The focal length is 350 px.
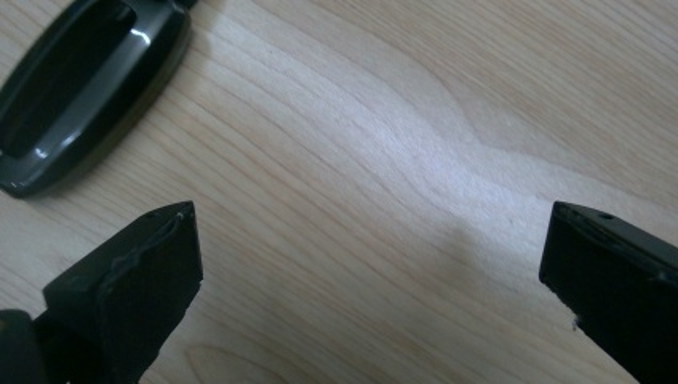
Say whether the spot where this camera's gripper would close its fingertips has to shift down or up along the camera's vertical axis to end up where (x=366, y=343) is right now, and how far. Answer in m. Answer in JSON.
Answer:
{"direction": "down", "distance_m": 0.044}

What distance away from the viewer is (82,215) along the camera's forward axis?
128 millimetres

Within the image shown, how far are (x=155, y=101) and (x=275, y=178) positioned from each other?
0.181 feet

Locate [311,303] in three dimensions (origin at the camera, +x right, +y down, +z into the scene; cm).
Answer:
(-0.9, 3.9, 12.3)

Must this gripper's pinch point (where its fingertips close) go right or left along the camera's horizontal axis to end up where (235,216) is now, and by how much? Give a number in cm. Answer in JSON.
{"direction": "left", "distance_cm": 4.6}

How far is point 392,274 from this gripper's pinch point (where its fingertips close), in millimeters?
25

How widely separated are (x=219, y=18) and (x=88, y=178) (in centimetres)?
7.8

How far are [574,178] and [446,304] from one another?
0.07m

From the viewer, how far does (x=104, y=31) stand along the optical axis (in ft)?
0.38

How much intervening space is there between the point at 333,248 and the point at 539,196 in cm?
7.6

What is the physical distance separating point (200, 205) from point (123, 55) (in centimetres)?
5.7

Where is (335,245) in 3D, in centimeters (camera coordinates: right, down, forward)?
(-0.1, 1.9, 12.4)

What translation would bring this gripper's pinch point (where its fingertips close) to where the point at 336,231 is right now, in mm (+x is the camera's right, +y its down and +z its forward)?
(-9, 6, 12)

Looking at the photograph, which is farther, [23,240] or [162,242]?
[23,240]

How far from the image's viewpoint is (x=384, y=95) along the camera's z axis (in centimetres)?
12.9

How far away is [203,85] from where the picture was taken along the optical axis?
0.13m

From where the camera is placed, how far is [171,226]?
0.244 ft

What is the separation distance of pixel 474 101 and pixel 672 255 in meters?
0.08

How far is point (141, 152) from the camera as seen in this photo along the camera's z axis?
12.9cm

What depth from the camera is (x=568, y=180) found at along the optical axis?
4.87 inches

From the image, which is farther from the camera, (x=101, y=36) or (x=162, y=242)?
(x=101, y=36)

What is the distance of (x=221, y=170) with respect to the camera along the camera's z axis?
0.420ft

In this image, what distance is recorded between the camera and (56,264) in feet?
0.42

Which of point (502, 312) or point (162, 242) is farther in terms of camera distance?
point (502, 312)

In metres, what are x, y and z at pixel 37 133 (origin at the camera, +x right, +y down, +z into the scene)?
(-0.100, -0.020, 0.115)
